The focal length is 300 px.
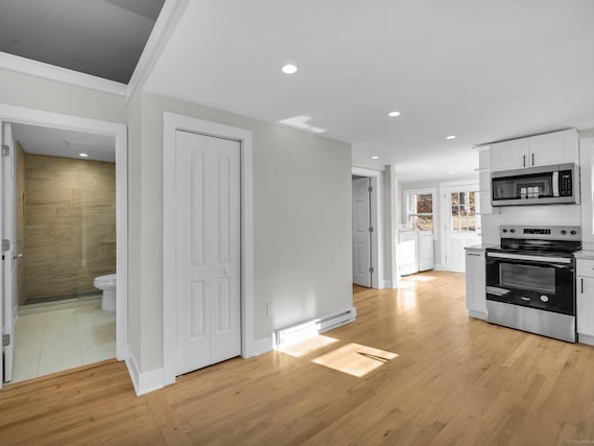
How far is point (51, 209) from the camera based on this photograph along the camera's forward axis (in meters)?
4.51

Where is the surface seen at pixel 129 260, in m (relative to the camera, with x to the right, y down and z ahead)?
(-1.50, 0.34, 2.67)

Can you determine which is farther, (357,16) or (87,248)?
(87,248)

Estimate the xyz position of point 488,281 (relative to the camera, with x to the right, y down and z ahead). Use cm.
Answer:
(235, 72, 381)

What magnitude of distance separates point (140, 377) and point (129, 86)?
7.77 feet

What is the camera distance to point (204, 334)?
8.70ft

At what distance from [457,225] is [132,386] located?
23.7 ft

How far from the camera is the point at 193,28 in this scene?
5.22ft

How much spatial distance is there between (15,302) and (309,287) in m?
3.52

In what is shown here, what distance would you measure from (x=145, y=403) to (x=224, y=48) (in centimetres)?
244

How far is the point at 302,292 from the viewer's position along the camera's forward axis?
3.39 metres

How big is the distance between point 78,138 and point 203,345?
2.92 meters

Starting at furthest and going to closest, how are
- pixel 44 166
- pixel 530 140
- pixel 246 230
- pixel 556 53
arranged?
pixel 44 166
pixel 530 140
pixel 246 230
pixel 556 53

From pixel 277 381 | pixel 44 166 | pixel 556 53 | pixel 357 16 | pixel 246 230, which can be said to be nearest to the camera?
pixel 357 16

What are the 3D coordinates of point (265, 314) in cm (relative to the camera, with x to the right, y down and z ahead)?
(-32, 92, 304)

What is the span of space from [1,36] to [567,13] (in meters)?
4.06

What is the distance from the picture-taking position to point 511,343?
321cm

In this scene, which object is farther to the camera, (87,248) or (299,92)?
(87,248)

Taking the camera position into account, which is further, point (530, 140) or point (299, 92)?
point (530, 140)

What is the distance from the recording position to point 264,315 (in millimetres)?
3028

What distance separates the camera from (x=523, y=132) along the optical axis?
3608 mm

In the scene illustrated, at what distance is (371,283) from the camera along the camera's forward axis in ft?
18.9

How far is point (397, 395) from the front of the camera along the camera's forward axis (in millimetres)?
2246
